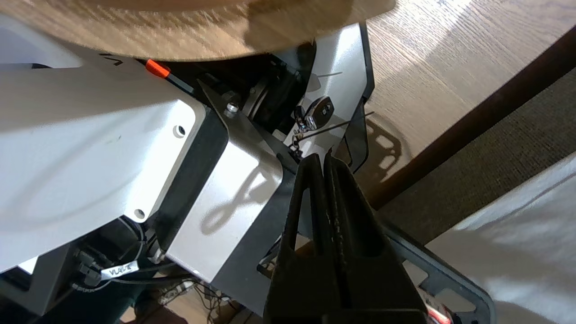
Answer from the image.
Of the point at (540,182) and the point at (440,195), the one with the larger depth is the point at (440,195).
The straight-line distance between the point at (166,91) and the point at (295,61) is 278 millimeters.
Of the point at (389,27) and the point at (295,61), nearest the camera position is the point at (295,61).
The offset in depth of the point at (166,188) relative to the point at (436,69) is -380 millimeters.
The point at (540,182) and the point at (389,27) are 438 millimeters apart.
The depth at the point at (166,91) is 238 millimeters.
